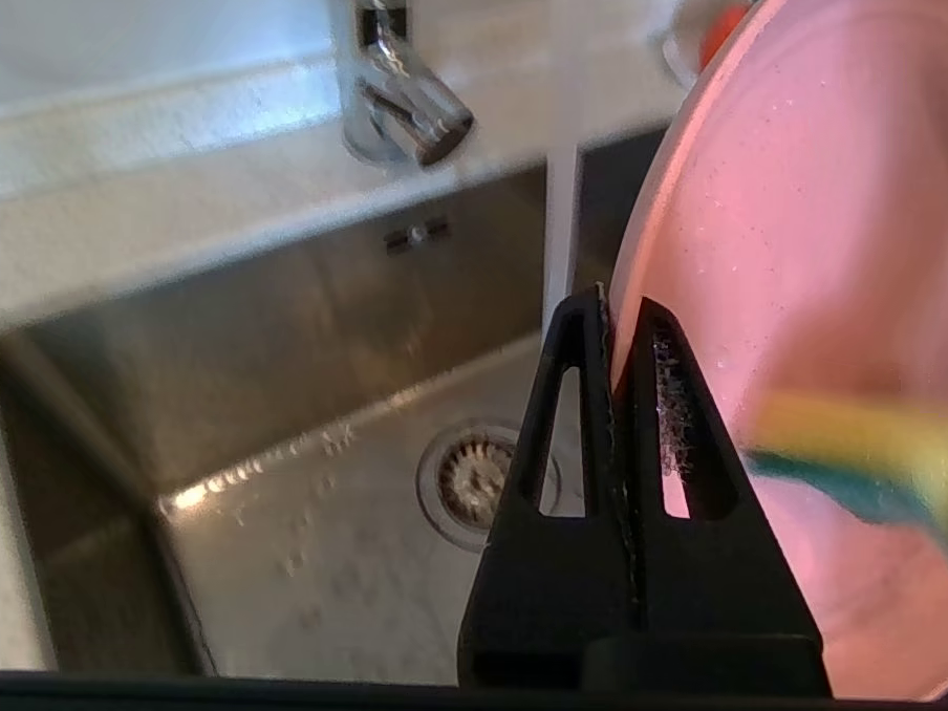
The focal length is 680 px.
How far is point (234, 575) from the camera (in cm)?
47.6
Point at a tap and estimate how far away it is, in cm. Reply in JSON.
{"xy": [405, 114], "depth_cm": 38.9}
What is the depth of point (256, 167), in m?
0.44
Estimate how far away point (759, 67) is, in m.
0.14
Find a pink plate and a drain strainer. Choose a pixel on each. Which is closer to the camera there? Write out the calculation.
Pink plate: pixel (889, 242), depth: about 17.4 cm
Drain strainer: pixel (470, 452), depth: about 55.7 cm
Compare the depths: 17.4 < 55.7
Closer: pink plate
